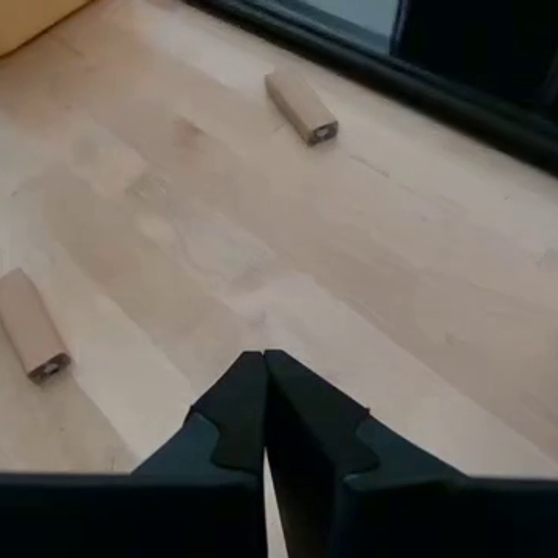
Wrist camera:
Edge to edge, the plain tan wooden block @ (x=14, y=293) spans 2.6 centimetres.
